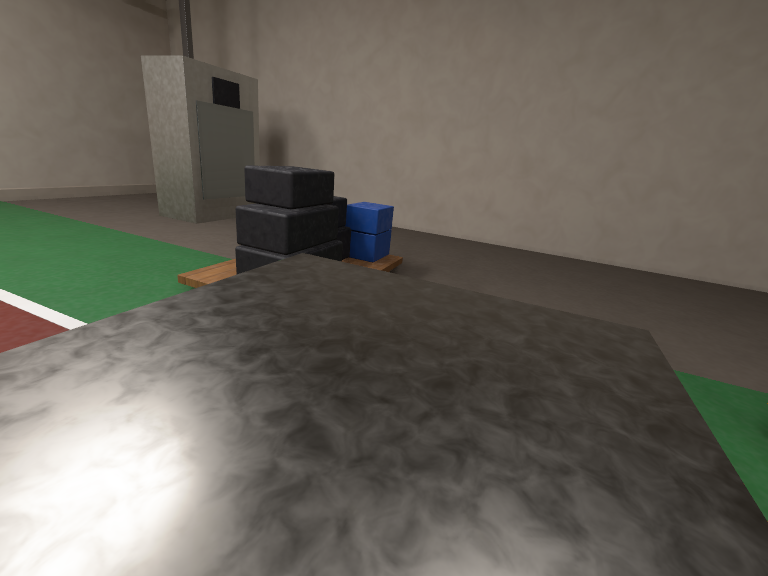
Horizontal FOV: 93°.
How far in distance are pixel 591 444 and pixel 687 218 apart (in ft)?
19.76

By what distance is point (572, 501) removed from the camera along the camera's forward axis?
47.8 cm

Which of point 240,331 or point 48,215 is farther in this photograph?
point 48,215

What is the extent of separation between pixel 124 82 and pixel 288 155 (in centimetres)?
339.3

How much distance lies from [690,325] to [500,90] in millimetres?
4077

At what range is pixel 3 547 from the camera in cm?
36.2

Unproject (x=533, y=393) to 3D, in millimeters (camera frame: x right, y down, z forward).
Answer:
(288, 203, 699)

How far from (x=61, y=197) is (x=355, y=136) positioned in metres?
5.23

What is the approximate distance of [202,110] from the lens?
5141mm

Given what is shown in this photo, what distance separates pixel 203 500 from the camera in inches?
16.91

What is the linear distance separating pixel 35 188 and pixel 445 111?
682.7 cm

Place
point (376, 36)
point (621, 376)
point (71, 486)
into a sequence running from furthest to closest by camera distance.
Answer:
point (376, 36)
point (621, 376)
point (71, 486)

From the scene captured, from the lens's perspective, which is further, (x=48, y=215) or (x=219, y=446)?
(x=48, y=215)

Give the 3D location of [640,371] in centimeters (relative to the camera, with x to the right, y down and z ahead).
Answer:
(57.8, 18.8, 82.0)

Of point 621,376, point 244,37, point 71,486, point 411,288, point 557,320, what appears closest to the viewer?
point 71,486

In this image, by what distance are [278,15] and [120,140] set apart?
392.2cm

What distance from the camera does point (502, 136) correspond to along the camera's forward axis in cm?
565.9

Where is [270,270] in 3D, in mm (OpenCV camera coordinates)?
(-382, -59, 1224)

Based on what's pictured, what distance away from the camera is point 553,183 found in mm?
5562

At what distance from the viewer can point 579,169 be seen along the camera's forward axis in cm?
537.7

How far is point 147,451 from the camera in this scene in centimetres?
48.7

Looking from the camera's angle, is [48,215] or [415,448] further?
[48,215]

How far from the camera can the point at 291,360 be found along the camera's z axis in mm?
726
